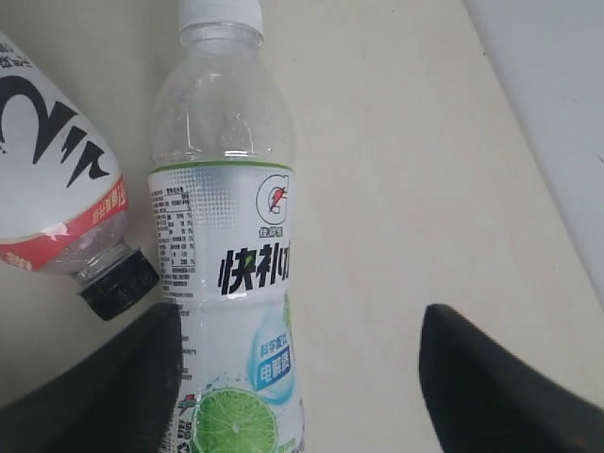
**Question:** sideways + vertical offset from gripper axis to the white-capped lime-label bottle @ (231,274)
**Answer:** left 3.0 cm and down 2.0 cm

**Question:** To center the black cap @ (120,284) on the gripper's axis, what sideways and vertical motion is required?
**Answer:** left 7.7 cm and down 2.6 cm

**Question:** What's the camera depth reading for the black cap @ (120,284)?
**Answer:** approximately 19.9 cm

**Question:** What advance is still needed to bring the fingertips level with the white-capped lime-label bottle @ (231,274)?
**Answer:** approximately 7.2 cm

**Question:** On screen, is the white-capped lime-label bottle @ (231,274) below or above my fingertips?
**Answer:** above

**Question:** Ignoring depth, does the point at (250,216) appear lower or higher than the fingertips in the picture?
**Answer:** higher

